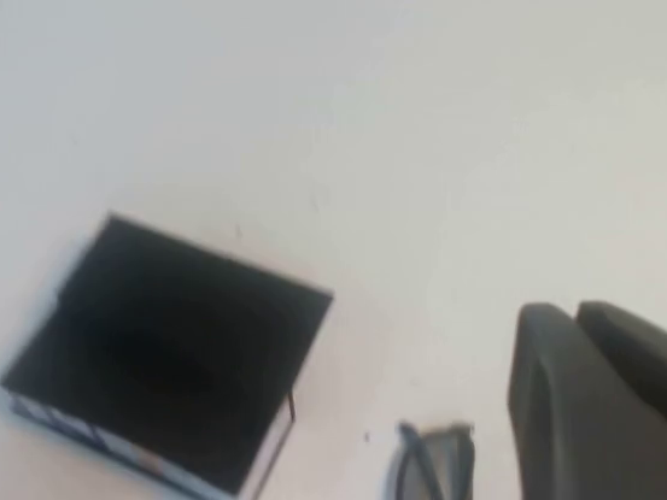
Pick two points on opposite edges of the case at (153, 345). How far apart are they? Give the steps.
True size ≈ 16.6 cm
Endpoints: (57, 301), (293, 411)
Size in the image = √((293 - 57)² + (411 - 301)²) = 260 px
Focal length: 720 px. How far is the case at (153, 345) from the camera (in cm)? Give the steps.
Distance from the camera = focal length · true size / size in the image = 720 · 16.6 / 260 = 46.0 cm
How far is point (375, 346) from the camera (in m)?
0.476
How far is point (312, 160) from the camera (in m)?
0.577
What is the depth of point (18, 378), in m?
0.439
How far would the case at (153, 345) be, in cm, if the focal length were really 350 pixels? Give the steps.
Distance from the camera = focal length · true size / size in the image = 350 · 16.6 / 260 = 22.3 cm
